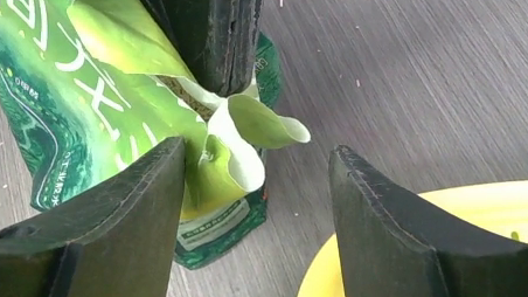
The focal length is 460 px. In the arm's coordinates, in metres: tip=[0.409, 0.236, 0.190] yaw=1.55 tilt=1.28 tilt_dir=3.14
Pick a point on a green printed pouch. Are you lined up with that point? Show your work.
Green printed pouch: pixel (92, 85)
Going straight down, the gripper lands at: (256, 151)
Gap right in the picture: about -0.067 m
Gap up in the picture: about 0.033 m
Picture right, in the arm's axes = (cos(yaw), sin(yaw)) = (cos(1.55), sin(1.55)) = (0.021, 1.000)
Picture up, in the arm's axes = (-sin(yaw), cos(yaw)) = (-1.000, 0.021)
Move = gap right * picture right + gap up * picture up = -0.067 * (0.021, 1.000) + 0.033 * (-1.000, 0.021) = (-0.034, -0.066) m
Target = tip + move = (0.409, 0.236) + (-0.034, -0.066) = (0.375, 0.170) m
Length of the move = sqrt((-0.034)^2 + (-0.066)^2) = 0.074 m
Lined up (within 0.02 m)? 0.074 >= 0.02, so no
